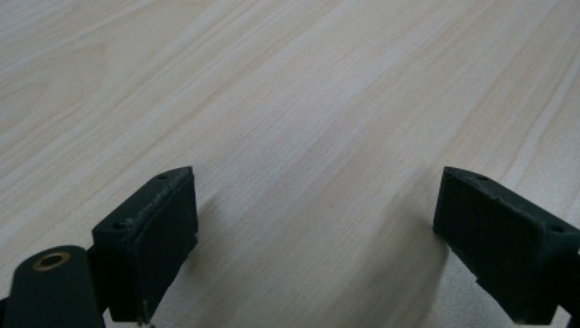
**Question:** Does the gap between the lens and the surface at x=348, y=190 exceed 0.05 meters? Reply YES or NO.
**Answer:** YES

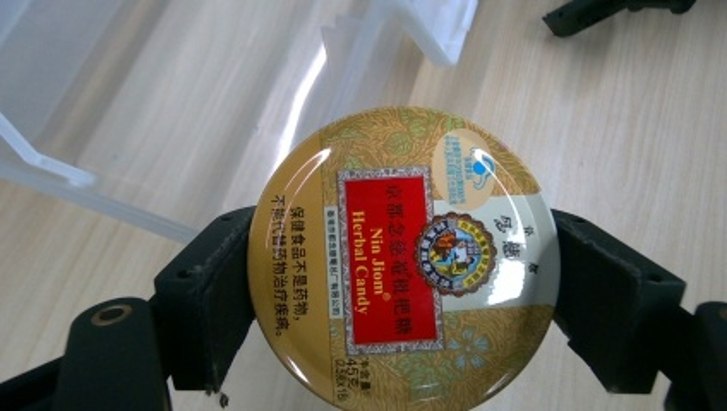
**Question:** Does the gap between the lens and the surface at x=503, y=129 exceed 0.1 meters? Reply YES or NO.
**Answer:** YES

